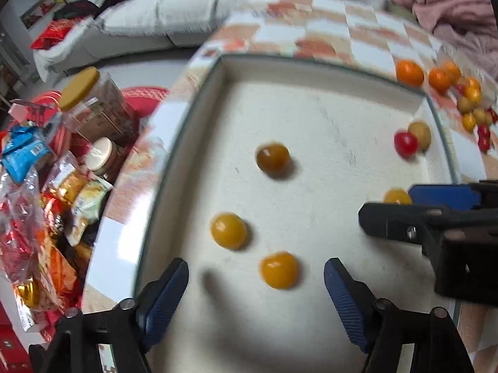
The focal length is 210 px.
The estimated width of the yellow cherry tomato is 23 millimeters.
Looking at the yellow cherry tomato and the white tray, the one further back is the white tray.
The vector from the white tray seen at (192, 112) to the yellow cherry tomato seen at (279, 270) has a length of 122 millimeters.
